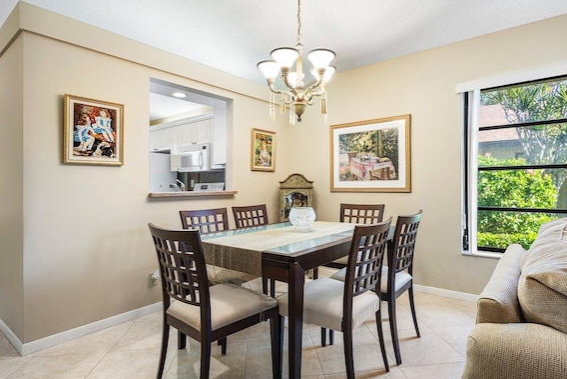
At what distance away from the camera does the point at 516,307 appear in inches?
36.3

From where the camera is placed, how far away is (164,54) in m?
3.01

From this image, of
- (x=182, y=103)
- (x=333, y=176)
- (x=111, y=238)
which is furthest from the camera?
(x=182, y=103)

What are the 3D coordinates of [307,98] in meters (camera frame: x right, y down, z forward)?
(0.18, -0.65, 2.20)

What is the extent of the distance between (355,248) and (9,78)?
2796mm

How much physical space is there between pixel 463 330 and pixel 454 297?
737mm

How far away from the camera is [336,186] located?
156 inches

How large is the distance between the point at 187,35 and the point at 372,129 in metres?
2.20

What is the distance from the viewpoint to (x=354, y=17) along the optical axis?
260 centimetres

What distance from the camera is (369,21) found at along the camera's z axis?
266 cm

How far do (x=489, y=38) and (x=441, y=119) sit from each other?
824 mm

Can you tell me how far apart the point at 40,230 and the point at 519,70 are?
4140 mm

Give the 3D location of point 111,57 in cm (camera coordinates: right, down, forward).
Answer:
(-143, -110, 265)

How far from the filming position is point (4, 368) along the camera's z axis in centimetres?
204

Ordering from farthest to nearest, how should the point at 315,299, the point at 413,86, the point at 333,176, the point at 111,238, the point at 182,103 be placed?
the point at 182,103 → the point at 333,176 → the point at 413,86 → the point at 111,238 → the point at 315,299

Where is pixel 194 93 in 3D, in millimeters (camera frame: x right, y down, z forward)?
(-976, -1054, 3451)

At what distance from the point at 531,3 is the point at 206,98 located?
3.31 m

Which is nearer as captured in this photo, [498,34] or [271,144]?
[498,34]

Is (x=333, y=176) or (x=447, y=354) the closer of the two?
(x=447, y=354)

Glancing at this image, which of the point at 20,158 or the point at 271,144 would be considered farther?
the point at 271,144

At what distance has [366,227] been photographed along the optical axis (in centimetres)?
156

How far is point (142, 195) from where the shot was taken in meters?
2.88

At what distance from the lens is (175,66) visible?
3.09m
